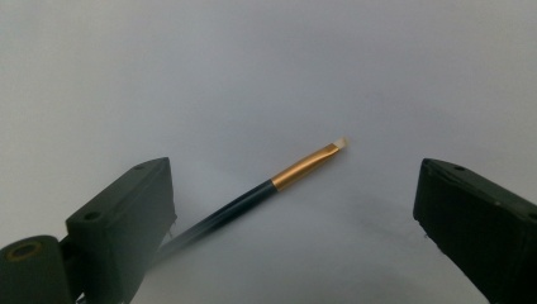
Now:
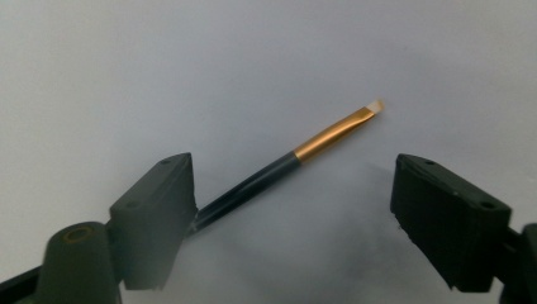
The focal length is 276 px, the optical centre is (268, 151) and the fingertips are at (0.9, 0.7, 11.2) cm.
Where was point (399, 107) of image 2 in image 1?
[362, 143]
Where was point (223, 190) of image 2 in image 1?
[203, 216]
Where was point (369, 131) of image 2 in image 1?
[336, 164]
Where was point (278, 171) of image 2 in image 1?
[257, 197]
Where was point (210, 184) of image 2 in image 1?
[191, 211]
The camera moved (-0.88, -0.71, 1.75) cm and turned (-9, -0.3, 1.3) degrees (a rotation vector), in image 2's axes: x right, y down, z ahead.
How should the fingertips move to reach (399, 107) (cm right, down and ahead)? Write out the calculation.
Same point in image 1: (362, 143)
Lens distortion: small
With the camera's turn undone = (362, 143) rotated by (9, 0.3, -1.3) degrees = (365, 97)
Parallax in x = 365 - 399 = -34 px
Pixels from centre = 365 - 268 = 97 px
Depth = (focal length * move right - pixels from centre * move ahead) / parallax = (276 * (-0.88) - 97 * 1.75) / (-34) = (-242.88 - 169.75) / (-34) = -412.63 / (-34) = 12.1 cm
Right of the camera = (x - centre x) * depth / focal length = (399 - 268) * 12.1 / 276 = 5.7 cm
Down from the camera = (y - centre y) * depth / focal length = (107 - 151) * 12.1 / 276 = -1.9 cm
From the fingertips = (right, down, depth) - fingertips = (5.7, -1.9, 12.1) - (0.9, 0.7, 11.2) = (4.8, -2.6, 0.9) cm
Between the fingers? no
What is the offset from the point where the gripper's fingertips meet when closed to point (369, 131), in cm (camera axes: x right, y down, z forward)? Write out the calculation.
Same point in image 1: (336, 164)
Lens distortion: small
With the camera's turn undone = (336, 164) rotated by (9, 0.3, -1.3) degrees = (338, 119)
Parallax in x = 338 - 369 = -31 px
Pixels from centre = 338 - 268 = 70 px
Depth = (focal length * move right - pixels from centre * move ahead) / parallax = (276 * (-0.88) - 70 * 1.75) / (-31) = (-242.88 - 122.5) / (-31) = -365.38 / (-31) = 11.8 cm
Right of the camera = (x - centre x) * depth / focal length = (369 - 268) * 11.8 / 276 = 4.3 cm
Down from the camera = (y - centre y) * depth / focal length = (131 - 151) * 11.8 / 276 = -0.9 cm
From the fingertips = (right, down, depth) - fingertips = (4.3, -0.9, 11.8) - (0.9, 0.7, 11.2) = (3.4, -1.6, 0.6) cm
Between the fingers? maybe
